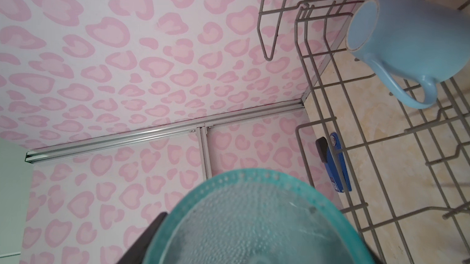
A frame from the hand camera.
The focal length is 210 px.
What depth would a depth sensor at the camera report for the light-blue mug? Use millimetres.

The scene depth at the light-blue mug is 211 mm.

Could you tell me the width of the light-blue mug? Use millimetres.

For the light-blue mug, the width is 120 mm.

